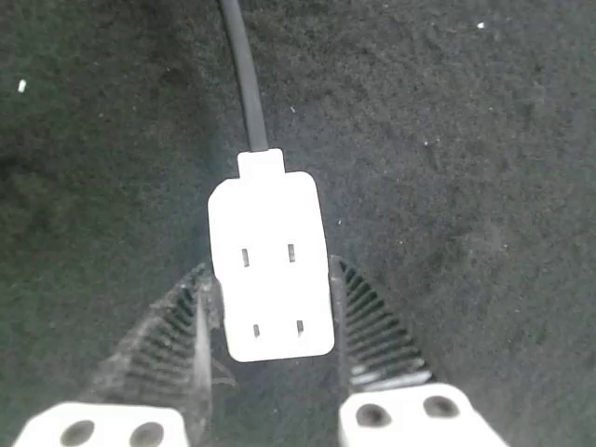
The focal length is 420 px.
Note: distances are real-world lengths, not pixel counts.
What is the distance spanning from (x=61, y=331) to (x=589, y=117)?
0.702 ft

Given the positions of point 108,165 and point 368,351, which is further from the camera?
point 108,165

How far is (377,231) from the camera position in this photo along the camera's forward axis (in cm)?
15.8

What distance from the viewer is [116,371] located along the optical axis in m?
0.084

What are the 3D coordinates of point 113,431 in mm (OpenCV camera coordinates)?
(-29, 35, 69)

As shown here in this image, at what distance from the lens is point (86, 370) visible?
0.458 feet

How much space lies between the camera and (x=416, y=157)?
156 millimetres

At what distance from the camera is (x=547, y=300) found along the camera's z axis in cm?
19.0

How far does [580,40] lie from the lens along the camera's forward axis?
166 millimetres

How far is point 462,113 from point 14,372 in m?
0.176

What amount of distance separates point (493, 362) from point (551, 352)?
1.30 inches

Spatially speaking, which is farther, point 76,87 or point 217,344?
point 217,344

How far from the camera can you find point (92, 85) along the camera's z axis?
123mm

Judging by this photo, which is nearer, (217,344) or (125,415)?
(125,415)

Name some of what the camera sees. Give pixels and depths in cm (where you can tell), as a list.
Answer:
- white rectangular plastic outlet block (271,270): 12.1 cm
- black table (466,140): 16.0 cm
- black round cable (243,75)

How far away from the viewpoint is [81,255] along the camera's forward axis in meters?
0.132

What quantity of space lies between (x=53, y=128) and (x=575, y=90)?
0.191m

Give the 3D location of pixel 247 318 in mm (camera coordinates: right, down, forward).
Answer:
(-13, 29, 121)
